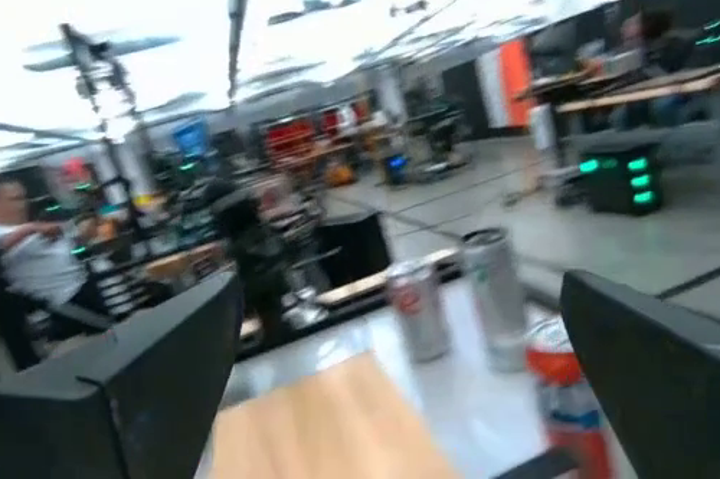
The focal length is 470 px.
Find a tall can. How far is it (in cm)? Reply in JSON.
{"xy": [487, 253], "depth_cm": 50.6}
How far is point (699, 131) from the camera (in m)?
2.708
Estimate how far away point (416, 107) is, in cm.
433.8
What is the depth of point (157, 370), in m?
0.067
